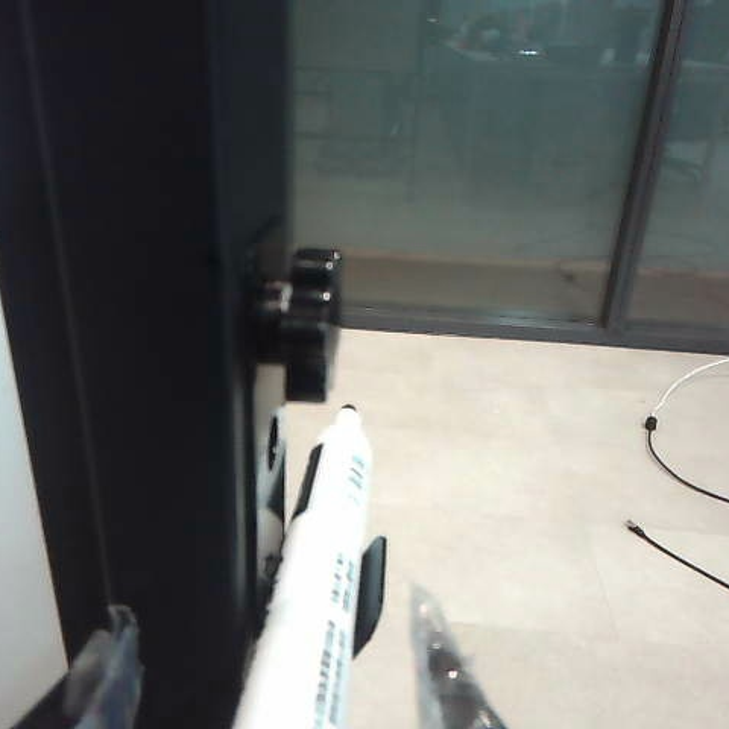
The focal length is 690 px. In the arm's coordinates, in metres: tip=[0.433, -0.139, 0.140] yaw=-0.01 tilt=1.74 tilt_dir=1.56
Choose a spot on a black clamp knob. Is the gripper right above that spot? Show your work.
Black clamp knob: at (296, 307)
Where the gripper would land: (273, 631)
Gap right in the picture ≈ 0.001 m
Gap up in the picture ≈ 0.010 m
Picture right, in the arm's axes = (cos(yaw), sin(yaw)) = (cos(-0.01), sin(-0.01)) = (1.000, -0.010)
Picture up, in the arm's axes = (-sin(yaw), cos(yaw)) = (0.010, 1.000)
Move = gap right · picture right + gap up · picture up = 0.001 · (1.000, -0.010) + 0.010 · (0.010, 1.000) = (0.001, 0.010) m
Goal = tip + move = (0.433, -0.139) + (0.001, 0.010) = (0.434, -0.129) m
Distance to move = √(0.001² + 0.010²) = 0.010 m
Lined up (within 0.02 m)? 0.010 < 0.02, so yes
